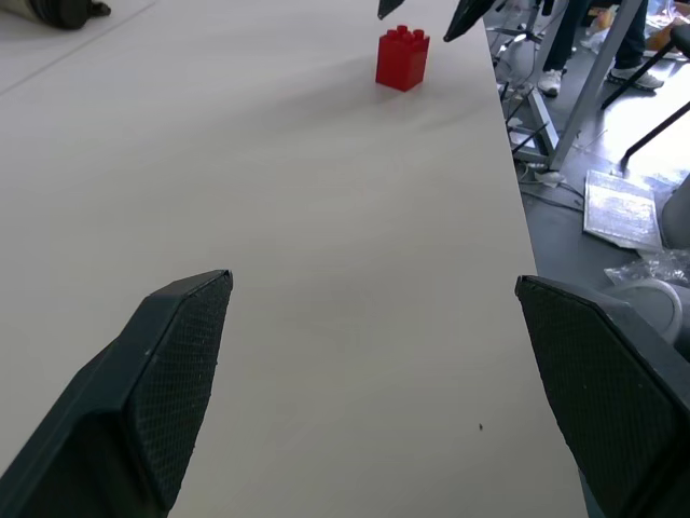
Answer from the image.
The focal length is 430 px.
(1) Before the grasp: does the red cube at [401, 59] fit within a 4 inches grip aperture? (Y/N)
Solution: Y
